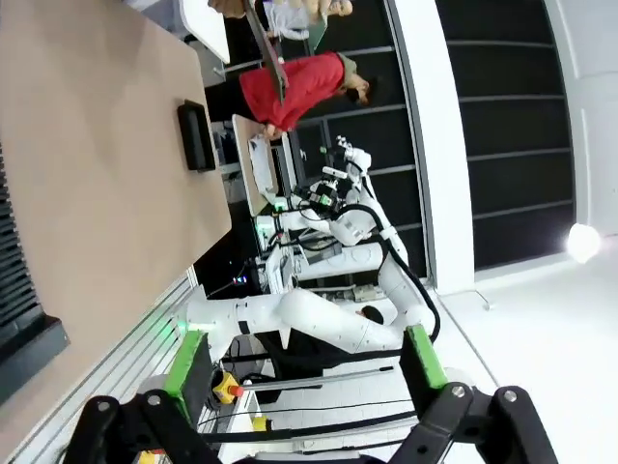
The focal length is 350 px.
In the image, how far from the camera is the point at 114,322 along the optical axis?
1.445 feet

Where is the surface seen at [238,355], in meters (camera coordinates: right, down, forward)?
(-0.638, 1.065, 3.001)

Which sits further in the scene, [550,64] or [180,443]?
[550,64]

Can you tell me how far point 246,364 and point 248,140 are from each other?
1980mm

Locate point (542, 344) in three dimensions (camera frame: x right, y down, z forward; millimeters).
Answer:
(2565, 1177, 3115)

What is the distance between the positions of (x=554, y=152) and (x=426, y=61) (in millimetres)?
2495

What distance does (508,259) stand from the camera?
190.78 inches

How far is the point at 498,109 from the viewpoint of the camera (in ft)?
14.03

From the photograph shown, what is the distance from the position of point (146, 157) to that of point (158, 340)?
454mm

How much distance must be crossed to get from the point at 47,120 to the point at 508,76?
214.20 inches

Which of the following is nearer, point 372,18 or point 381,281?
point 381,281

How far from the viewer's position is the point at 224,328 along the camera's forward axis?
958 mm

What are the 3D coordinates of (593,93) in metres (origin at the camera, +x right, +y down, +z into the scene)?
(4.087, -2.065, 3.488)

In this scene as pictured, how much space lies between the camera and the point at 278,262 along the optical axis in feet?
7.81

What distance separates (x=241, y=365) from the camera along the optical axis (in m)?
2.98

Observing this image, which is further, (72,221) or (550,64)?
(550,64)

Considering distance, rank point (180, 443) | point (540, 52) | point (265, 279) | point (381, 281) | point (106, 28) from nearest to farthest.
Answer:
point (180, 443), point (106, 28), point (381, 281), point (265, 279), point (540, 52)

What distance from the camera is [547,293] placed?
398.3cm

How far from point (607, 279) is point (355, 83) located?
4.57 meters

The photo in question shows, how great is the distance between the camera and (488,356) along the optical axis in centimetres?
326.4

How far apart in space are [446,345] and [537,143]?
3320 mm

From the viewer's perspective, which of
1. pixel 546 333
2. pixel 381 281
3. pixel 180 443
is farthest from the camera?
pixel 546 333

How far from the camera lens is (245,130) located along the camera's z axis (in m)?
2.03
